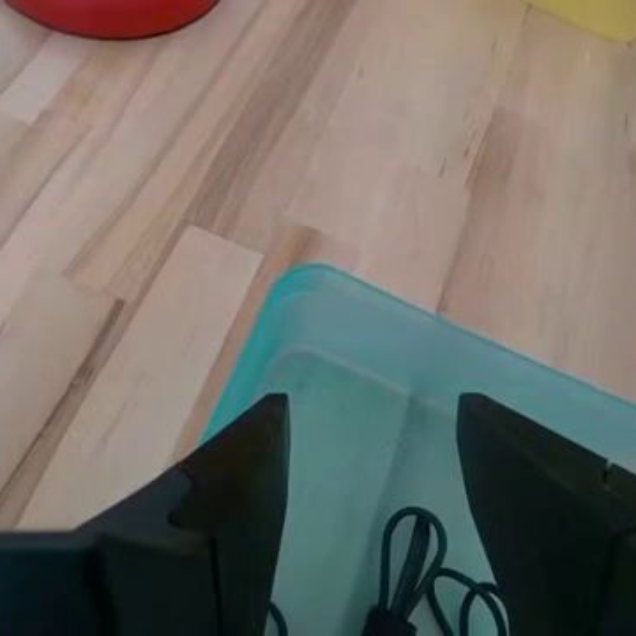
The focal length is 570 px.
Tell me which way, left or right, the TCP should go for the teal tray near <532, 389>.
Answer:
Right.
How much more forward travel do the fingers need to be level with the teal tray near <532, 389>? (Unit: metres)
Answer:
0.118 m in the pointing direction.
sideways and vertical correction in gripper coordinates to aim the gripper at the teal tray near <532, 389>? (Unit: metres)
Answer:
Move the gripper 0.075 m right and 0.051 m down.
